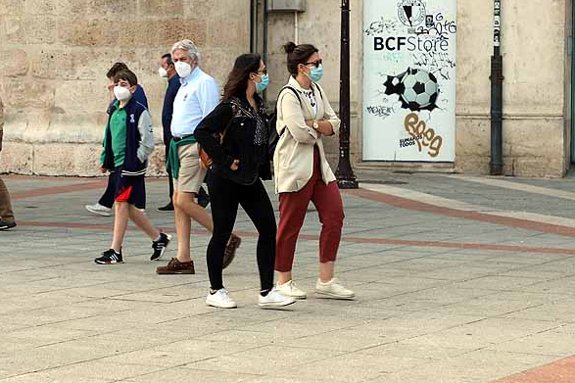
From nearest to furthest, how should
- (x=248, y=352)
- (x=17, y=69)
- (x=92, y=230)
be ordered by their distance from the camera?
1. (x=248, y=352)
2. (x=92, y=230)
3. (x=17, y=69)

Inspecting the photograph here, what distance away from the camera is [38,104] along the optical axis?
22.1 m

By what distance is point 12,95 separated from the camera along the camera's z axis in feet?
72.6

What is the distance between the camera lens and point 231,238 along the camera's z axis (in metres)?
11.9

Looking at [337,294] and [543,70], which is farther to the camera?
[543,70]

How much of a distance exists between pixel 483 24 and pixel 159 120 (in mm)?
4943

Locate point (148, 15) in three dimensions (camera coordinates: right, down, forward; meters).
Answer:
(-1.88, -2.39, 22.00)

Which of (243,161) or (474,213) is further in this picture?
(474,213)

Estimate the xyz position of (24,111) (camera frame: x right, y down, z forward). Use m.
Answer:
(-3.58, -1.09, 22.14)

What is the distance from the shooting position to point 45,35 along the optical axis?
864 inches

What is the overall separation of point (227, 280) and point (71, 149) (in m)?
10.2

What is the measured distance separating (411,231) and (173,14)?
7.55m

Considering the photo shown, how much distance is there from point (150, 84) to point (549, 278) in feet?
35.5

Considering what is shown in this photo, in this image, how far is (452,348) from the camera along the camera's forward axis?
29.8 ft

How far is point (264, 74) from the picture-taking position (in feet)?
37.2

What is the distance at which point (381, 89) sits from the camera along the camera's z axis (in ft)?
78.9

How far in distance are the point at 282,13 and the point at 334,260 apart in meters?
13.6

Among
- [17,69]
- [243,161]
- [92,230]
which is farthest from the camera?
[17,69]

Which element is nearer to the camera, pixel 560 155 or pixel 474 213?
pixel 474 213

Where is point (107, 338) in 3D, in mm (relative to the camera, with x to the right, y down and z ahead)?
(-1028, 838, 9322)

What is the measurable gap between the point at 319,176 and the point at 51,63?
11.5 meters

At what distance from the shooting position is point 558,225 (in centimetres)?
1648

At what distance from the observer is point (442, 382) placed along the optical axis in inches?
318
